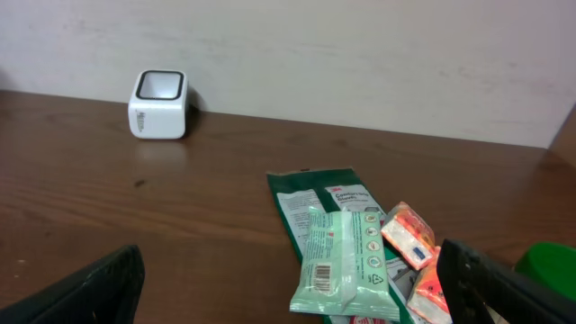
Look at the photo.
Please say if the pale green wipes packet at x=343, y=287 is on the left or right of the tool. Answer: Right.
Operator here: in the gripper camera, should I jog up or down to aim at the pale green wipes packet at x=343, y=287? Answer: Down.
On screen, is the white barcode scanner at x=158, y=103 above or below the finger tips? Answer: Above.
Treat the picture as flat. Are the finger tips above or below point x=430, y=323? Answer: Above.
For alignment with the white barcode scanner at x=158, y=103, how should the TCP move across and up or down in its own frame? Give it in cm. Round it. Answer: 21 cm to the left, 4 cm down.
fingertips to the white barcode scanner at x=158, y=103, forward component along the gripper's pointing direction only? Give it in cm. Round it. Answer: 39 cm.
